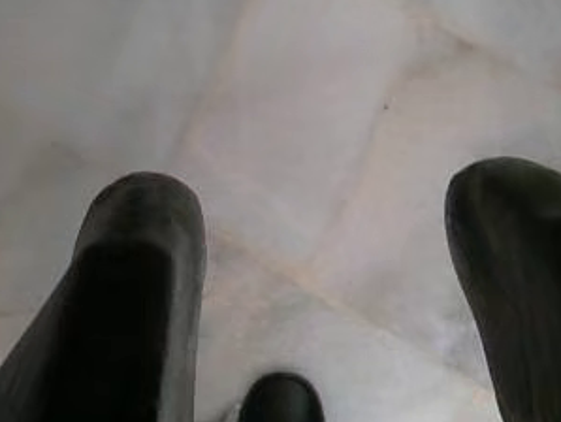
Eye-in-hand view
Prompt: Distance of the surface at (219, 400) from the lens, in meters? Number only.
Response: 0.646

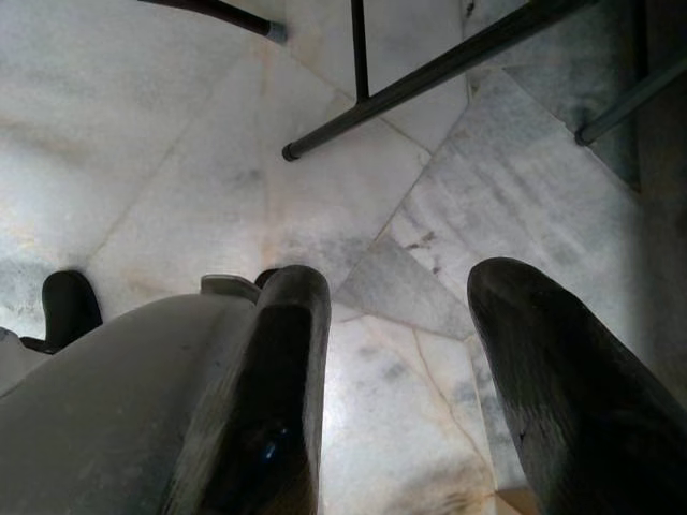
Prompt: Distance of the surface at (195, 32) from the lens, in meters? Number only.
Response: 0.610

